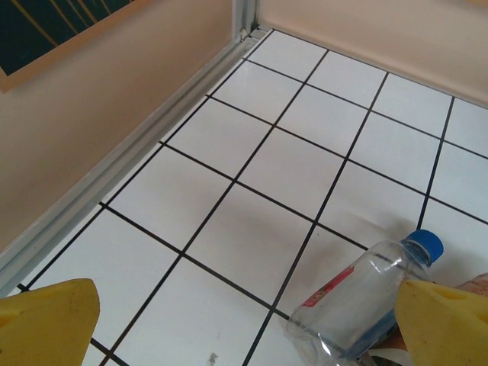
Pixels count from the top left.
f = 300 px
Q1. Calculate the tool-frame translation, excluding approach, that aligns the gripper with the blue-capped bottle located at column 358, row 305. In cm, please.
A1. It's 9.0 centimeters right and 11.8 centimeters down.

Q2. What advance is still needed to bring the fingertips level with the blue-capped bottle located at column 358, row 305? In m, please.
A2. 0.101 meters in the pointing direction.

